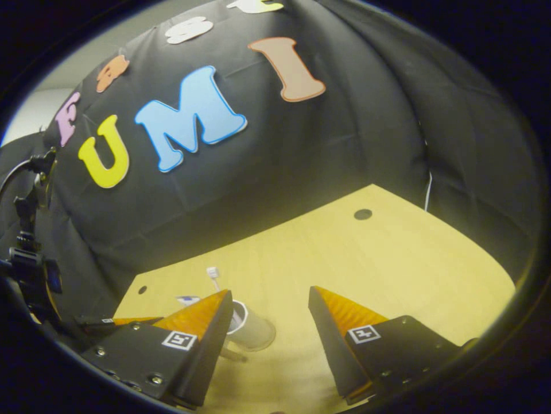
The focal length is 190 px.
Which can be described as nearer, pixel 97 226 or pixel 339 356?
pixel 339 356

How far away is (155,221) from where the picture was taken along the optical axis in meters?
0.602

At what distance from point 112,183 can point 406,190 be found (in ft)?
3.631

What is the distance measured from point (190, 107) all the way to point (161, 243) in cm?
57.1

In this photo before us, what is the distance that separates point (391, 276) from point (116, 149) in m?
0.898

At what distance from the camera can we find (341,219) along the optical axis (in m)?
0.502

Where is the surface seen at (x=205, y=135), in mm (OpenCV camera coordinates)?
(-195, -239, 483)

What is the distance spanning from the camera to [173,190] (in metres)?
0.560

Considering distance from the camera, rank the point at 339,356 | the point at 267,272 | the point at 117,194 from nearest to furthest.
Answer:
1. the point at 339,356
2. the point at 267,272
3. the point at 117,194

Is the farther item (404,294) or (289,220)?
(289,220)

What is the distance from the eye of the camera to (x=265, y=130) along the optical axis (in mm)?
485

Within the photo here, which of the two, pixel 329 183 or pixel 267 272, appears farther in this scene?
pixel 329 183

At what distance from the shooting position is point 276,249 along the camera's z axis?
1.645ft

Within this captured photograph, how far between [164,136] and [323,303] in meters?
0.622

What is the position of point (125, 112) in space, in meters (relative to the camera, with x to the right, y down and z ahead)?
(-0.505, -0.401, 0.421)

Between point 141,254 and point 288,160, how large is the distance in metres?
0.744

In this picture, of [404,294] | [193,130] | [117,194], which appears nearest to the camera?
[404,294]

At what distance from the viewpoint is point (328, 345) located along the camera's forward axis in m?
0.079

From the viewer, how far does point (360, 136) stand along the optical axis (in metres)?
0.507

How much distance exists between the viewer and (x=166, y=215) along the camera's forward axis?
594 millimetres

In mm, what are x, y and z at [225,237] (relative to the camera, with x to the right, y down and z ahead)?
(-171, 118, 631)

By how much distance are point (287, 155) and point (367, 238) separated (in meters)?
0.327

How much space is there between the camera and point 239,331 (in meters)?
0.196
